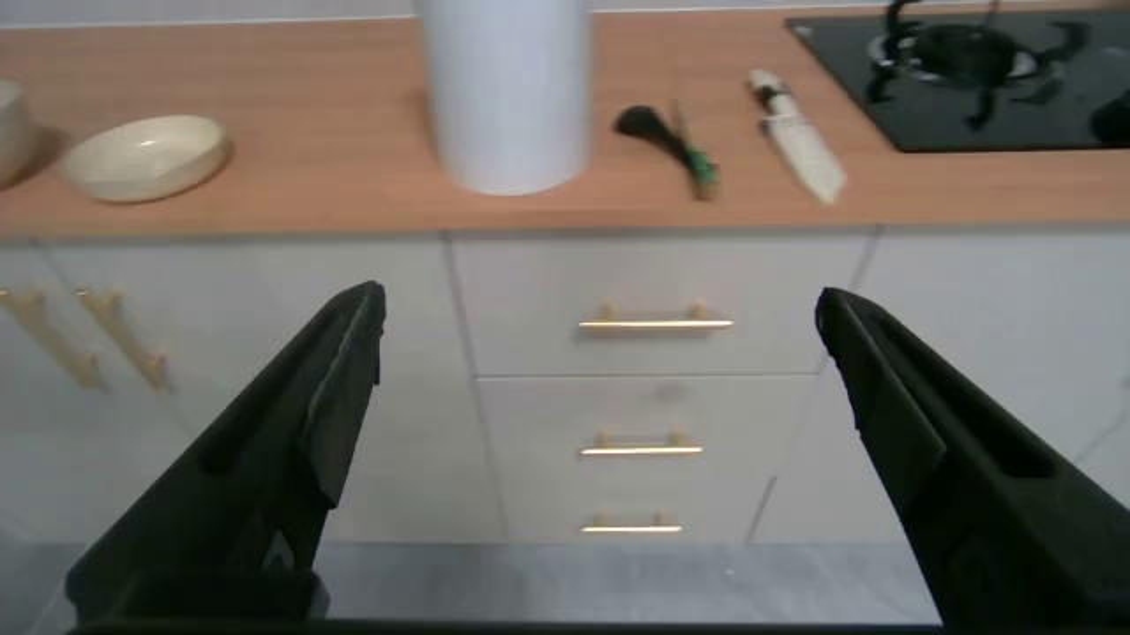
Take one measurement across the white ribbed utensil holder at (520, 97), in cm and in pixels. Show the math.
True size: about 13.7 cm
Edge pixels: (431, 97), (590, 97)
Size in pixels = 590 - 431 = 159 px
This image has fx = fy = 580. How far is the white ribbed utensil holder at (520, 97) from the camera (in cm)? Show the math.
Depth = focal length * true size / size in pixels = 580 * 13.7 / 159 = 50.0 cm
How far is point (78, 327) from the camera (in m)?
0.627
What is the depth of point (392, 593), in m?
1.007
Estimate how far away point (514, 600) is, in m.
0.988
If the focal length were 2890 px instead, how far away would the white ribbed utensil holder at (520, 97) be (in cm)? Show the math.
Depth = focal length * true size / size in pixels = 2890 * 13.7 / 159 = 249.0 cm
